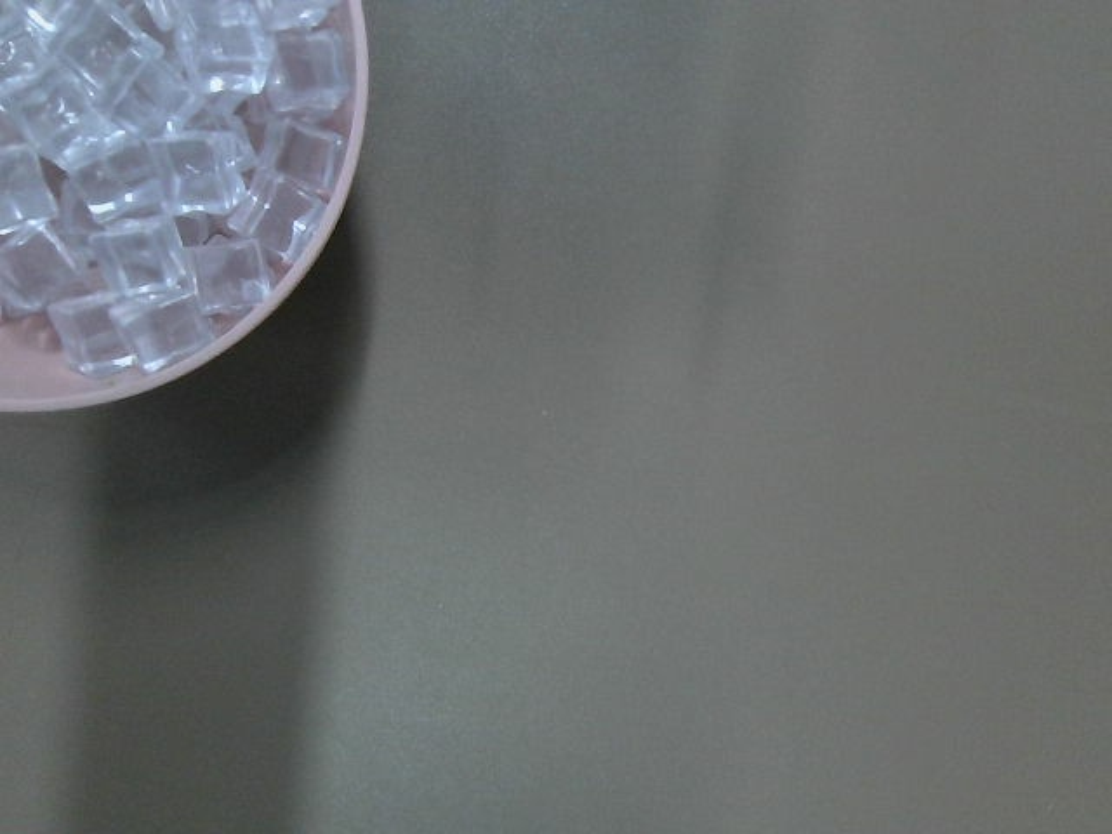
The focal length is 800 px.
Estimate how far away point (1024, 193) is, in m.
0.36
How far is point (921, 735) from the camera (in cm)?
37.7
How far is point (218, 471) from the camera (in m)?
0.33
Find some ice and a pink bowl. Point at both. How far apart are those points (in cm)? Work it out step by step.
Ice: pixel (164, 325), depth ≈ 25.9 cm
Pink bowl: pixel (37, 377), depth ≈ 26.2 cm
Gap in the image plane ≈ 4.6 cm
Depth gap = 26.2 − 25.9 = 0.3 cm
Total distance = √(gap in the image plane² + depth gap²) = √(4.6² + 0.3²) = 4.6 cm
